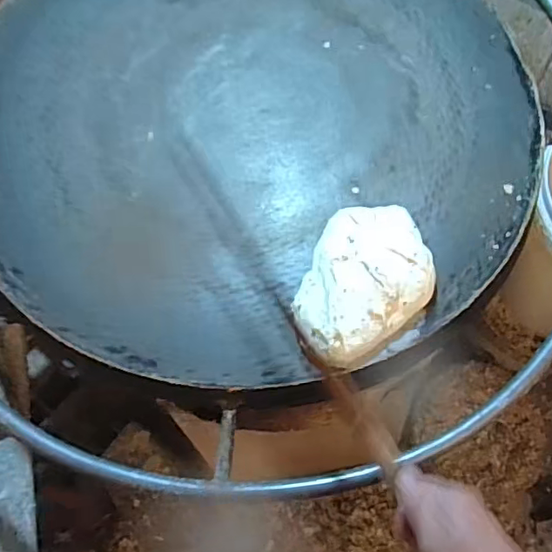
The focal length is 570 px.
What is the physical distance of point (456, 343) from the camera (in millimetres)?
1158

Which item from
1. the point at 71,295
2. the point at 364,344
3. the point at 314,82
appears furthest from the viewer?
the point at 314,82

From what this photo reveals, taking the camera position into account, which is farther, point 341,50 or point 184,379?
point 341,50

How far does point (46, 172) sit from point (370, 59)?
14.82 inches

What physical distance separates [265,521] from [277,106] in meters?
0.944

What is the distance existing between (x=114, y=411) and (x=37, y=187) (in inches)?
33.25

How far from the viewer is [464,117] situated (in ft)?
2.104

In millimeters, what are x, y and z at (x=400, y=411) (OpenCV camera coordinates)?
(258, 277, 1114)

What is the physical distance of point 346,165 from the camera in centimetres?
62.4

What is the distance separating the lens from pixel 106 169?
2.102 ft

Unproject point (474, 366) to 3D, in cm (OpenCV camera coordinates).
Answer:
(42.2, 19.2, 113.9)

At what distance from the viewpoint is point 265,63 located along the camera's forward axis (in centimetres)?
68.7

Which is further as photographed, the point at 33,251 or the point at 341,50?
the point at 341,50

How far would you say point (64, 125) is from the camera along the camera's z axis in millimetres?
666

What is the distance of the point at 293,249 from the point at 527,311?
2.076ft

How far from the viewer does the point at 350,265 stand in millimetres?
530

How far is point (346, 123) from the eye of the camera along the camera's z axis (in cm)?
64.6

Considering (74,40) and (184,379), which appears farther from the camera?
(74,40)

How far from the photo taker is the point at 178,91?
26.58 inches

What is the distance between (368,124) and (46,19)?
0.389 meters

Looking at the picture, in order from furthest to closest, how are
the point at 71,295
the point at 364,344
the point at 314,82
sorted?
the point at 314,82 > the point at 71,295 > the point at 364,344

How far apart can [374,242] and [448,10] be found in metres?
0.358

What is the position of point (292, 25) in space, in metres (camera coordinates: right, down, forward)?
(0.027, -0.290, 0.710)
